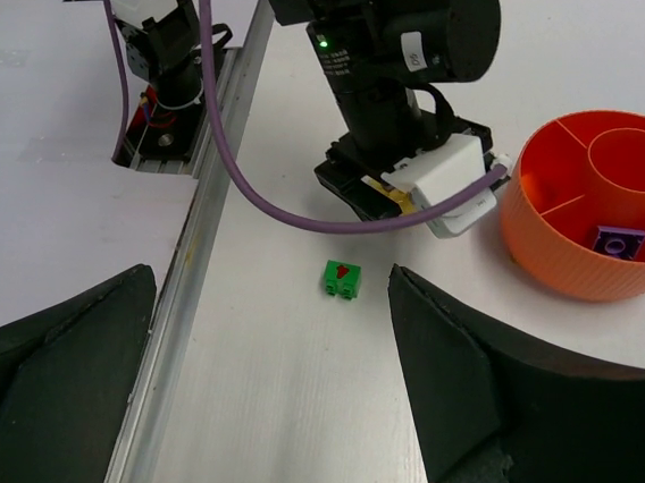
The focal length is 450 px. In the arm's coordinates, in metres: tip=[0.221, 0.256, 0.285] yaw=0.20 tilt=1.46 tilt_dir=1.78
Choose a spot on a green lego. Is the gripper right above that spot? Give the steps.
Green lego: pixel (341, 274)
Where the gripper would land: (318, 419)
Error right in the picture ≈ 0.026 m
Error up in the picture ≈ 0.118 m
Picture right, in the arm's axes = (cos(yaw), sin(yaw)) = (cos(0.20), sin(0.20)) = (0.980, 0.199)
Picture up, in the arm's axes = (-sin(yaw), cos(yaw)) = (-0.199, 0.980)
Move = error right × picture right + error up × picture up = 0.026 × (0.980, 0.199) + 0.118 × (-0.199, 0.980) = (0.002, 0.121) m
New position = tip + move = (0.221, 0.256) + (0.002, 0.121) = (0.223, 0.377) m
Length of the move = √(0.002² + 0.121²) = 0.121 m
Lined up (within 0.02 m)? 0.121 ≥ 0.02, so no
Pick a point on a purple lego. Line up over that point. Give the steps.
Purple lego: pixel (616, 243)
Where the gripper would land: (318, 419)
Error right in the picture ≈ 0.239 m
Error up in the picture ≈ 0.109 m
Picture right, in the arm's axes = (cos(yaw), sin(yaw)) = (cos(0.20), sin(0.20)) = (0.980, 0.199)
Picture up, in the arm's axes = (-sin(yaw), cos(yaw)) = (-0.199, 0.980)
Move = error right × picture right + error up × picture up = 0.239 × (0.980, 0.199) + 0.109 × (-0.199, 0.980) = (0.213, 0.154) m
New position = tip + move = (0.221, 0.256) + (0.213, 0.154) = (0.434, 0.410) m
Length of the move = √(0.213² + 0.154²) = 0.263 m
Lined up already (within 0.02 m)? 0.263 ≥ 0.02, so no
